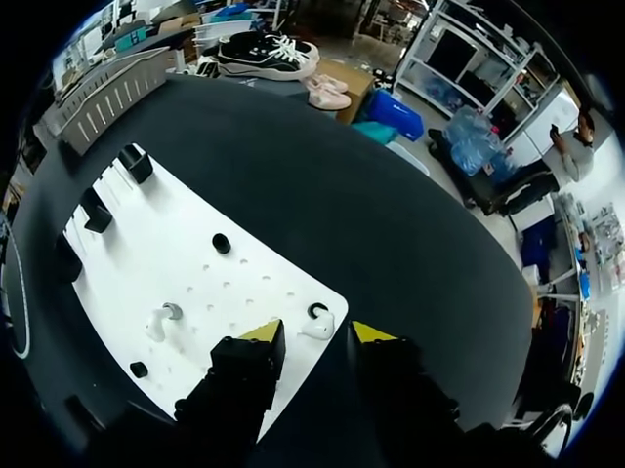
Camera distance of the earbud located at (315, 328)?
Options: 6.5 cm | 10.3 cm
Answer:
10.3 cm
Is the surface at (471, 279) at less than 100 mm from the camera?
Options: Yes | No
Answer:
No
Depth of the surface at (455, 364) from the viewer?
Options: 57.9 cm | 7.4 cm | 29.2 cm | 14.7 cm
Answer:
14.7 cm
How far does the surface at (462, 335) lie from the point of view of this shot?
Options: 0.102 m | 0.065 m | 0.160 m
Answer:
0.160 m
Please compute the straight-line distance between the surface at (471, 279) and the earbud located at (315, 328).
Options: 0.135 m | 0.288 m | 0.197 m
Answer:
0.197 m
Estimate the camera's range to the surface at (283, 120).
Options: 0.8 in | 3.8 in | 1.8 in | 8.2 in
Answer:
8.2 in
